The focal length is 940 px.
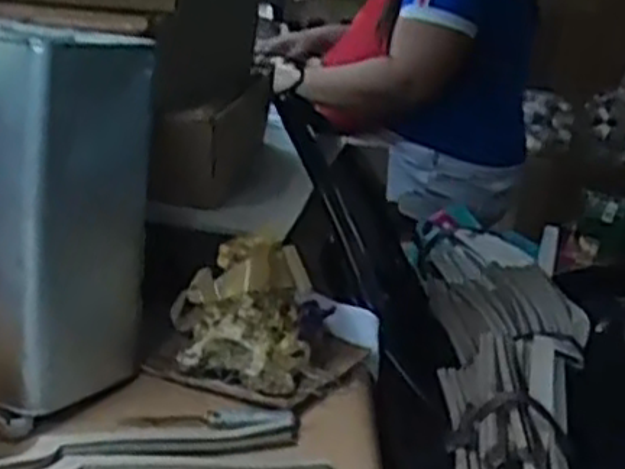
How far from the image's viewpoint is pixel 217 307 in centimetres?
63.4

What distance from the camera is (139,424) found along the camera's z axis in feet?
1.906

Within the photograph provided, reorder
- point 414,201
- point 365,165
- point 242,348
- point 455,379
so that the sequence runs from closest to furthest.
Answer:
point 242,348 → point 455,379 → point 365,165 → point 414,201

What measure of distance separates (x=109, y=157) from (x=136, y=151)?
29 mm

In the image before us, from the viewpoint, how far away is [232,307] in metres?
0.628

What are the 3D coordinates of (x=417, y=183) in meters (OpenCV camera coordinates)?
(0.192, -0.094, 1.718)

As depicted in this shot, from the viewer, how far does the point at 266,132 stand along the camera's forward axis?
0.887 metres

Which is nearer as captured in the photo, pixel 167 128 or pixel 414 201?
pixel 167 128

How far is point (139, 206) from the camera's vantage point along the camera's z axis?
62.7cm

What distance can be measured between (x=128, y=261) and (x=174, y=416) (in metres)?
0.109

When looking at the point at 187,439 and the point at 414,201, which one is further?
the point at 414,201

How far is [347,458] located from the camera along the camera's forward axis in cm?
56.9

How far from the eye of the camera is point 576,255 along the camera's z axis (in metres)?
2.466

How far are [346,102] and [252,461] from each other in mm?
1247

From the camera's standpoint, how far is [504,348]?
2.215ft

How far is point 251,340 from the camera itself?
625mm

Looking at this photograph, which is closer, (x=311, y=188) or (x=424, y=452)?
(x=424, y=452)

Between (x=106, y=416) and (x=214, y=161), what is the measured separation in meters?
0.210

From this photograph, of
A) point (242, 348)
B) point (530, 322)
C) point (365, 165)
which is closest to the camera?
point (242, 348)

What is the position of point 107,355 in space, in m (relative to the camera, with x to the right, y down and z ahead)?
(-0.135, 0.080, 0.620)

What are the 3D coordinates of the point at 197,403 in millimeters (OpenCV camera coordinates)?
(-74, 108, 607)

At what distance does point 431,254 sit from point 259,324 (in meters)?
0.380

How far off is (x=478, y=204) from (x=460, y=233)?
932mm
